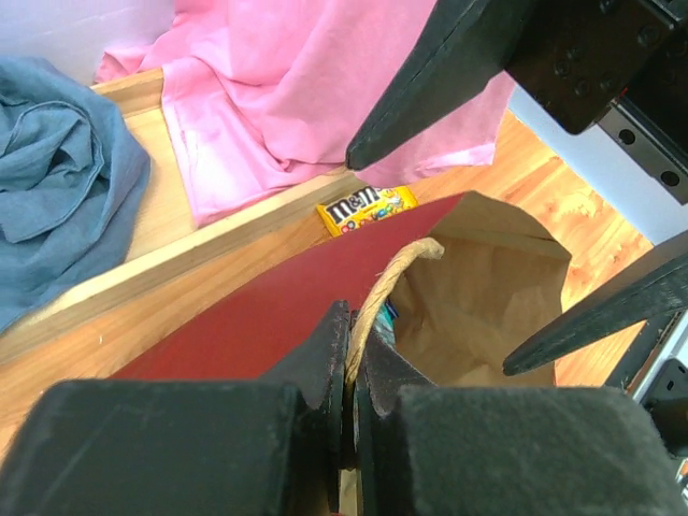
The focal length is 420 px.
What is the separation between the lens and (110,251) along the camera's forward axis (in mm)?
417

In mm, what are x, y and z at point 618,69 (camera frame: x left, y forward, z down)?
(-84, 129, -60)

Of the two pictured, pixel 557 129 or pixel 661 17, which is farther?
pixel 557 129

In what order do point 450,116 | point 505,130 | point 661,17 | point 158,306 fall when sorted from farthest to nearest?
point 505,130 > point 158,306 > point 450,116 > point 661,17

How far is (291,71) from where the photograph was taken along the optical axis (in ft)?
1.387

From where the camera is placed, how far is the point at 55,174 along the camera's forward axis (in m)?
0.396

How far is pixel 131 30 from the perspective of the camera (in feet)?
1.675

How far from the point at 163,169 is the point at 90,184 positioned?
12.0 centimetres

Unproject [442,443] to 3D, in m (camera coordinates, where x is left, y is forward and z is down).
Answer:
(-0.007, 0.032, 0.014)

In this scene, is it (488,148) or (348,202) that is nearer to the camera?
(488,148)

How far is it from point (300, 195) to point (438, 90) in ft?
1.158

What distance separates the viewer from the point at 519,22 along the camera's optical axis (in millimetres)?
136

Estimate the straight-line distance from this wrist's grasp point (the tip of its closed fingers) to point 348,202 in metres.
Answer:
0.382

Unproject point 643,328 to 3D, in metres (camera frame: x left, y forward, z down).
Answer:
(-0.412, 0.583, 0.093)

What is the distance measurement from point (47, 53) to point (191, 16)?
17.0 cm

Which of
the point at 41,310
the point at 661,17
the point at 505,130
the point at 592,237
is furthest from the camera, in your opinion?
the point at 505,130

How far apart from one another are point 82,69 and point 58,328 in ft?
1.059

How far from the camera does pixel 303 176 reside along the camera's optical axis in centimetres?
50.0

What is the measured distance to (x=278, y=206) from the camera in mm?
464

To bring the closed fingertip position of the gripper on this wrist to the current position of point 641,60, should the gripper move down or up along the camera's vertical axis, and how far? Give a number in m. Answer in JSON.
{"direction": "up", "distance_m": 0.078}

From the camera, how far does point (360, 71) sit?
0.396 meters

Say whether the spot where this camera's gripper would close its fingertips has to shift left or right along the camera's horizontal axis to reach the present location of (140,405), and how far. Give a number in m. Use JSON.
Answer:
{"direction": "left", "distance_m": 0.016}

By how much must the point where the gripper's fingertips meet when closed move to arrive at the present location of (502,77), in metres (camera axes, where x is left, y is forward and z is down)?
(-0.115, 0.164, -0.157)

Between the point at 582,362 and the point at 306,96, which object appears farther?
the point at 582,362

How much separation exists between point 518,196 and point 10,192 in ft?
2.006

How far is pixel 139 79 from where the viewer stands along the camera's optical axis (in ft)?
1.617

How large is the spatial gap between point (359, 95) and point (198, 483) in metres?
0.429
